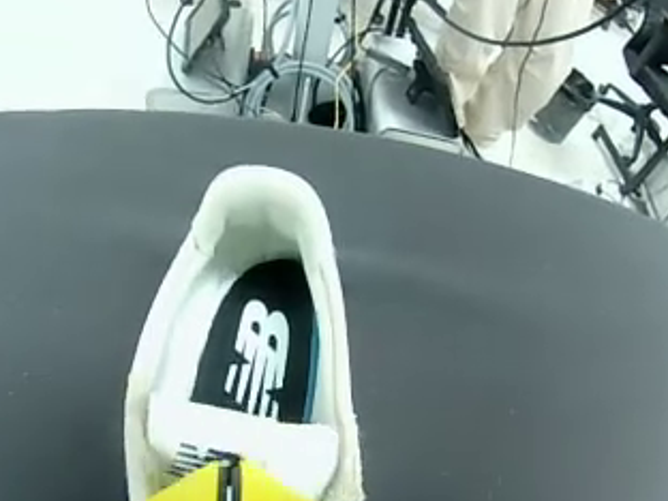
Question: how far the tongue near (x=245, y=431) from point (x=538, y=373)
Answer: 22.1 centimetres

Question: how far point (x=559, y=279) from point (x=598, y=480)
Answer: 14.9 centimetres

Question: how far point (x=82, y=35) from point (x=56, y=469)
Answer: 197.0 centimetres

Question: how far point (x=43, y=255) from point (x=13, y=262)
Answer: 2.2 centimetres

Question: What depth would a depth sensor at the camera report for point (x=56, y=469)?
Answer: 17.7 centimetres

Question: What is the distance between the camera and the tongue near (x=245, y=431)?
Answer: 12.6 centimetres

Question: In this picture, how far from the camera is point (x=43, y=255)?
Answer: 23.8 centimetres

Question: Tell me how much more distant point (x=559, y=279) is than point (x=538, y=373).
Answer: 4.7 centimetres

